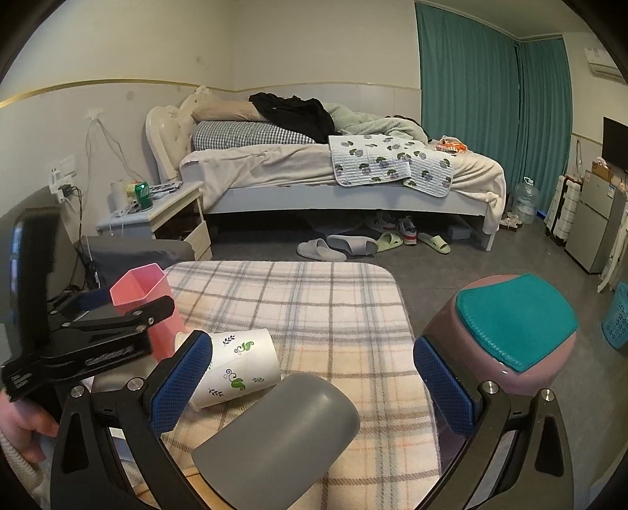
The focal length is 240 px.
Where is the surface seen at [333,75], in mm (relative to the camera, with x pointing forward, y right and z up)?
(2005, 212, 2002)

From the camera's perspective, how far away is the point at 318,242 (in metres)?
1.35

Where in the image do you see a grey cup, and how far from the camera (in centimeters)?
(279, 428), 11.8 centimeters

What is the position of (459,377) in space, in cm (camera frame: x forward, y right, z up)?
(6.8, 5.2, -4.1)

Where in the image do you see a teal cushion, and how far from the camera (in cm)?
(510,334), 26.9 cm

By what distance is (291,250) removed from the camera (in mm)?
1397

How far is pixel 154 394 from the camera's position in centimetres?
5.8

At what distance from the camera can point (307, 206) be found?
4.109 ft

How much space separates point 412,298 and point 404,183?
0.58 meters

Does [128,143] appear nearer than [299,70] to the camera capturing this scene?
Yes

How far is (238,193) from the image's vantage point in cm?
123.4

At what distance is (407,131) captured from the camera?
130.1 centimetres

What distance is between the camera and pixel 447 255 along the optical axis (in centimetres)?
131.2

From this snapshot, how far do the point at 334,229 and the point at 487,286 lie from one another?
1.22 m

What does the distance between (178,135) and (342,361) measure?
61.58 inches

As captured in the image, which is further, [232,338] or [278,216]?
[278,216]

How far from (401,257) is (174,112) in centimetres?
168.1

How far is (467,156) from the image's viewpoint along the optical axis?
110.7 cm

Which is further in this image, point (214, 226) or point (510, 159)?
point (510, 159)
